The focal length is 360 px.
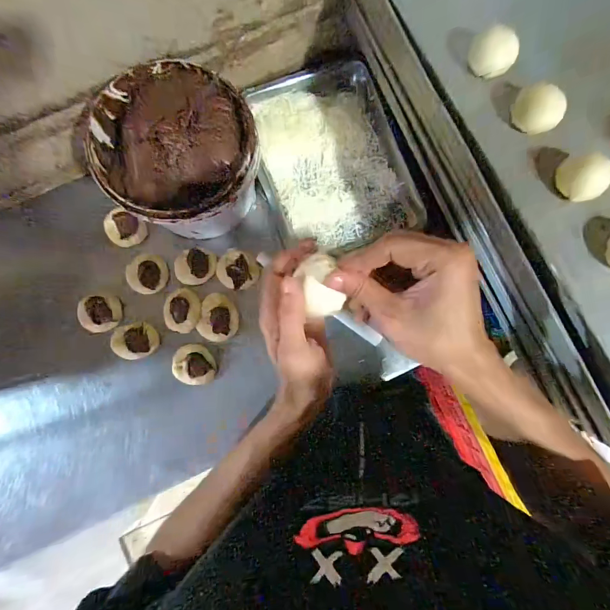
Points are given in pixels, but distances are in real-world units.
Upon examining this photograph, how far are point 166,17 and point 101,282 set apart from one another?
19.34 inches

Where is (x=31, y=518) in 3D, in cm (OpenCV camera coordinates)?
(-45.3, 35.4, 59.5)

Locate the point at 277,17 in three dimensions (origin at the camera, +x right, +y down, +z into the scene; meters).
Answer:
(-0.041, -0.429, 0.535)

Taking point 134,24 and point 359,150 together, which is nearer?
point 134,24

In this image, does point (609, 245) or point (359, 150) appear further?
point (359, 150)

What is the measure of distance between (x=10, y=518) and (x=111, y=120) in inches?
25.69

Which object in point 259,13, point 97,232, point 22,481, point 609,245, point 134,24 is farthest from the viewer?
point 97,232

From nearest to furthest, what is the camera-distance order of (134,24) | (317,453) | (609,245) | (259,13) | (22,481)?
(317,453) < (609,245) < (134,24) < (259,13) < (22,481)

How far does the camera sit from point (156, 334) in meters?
0.614

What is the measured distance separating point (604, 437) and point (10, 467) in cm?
85.6

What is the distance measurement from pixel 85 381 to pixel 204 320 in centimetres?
23.3

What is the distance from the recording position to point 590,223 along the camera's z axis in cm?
42.0

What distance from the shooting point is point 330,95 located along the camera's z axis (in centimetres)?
65.8

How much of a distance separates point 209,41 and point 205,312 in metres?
0.408

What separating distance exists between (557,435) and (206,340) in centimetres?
49.7

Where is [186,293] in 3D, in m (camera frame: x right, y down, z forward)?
(-0.202, -0.020, 0.612)

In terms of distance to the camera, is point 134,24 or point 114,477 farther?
point 114,477

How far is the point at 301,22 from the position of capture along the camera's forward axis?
55.9 cm

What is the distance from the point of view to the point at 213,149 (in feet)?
1.612

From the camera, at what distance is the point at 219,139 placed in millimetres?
490

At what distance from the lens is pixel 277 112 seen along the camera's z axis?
64.6cm

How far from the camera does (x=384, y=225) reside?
65.2 cm

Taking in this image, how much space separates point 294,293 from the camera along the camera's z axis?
282 millimetres
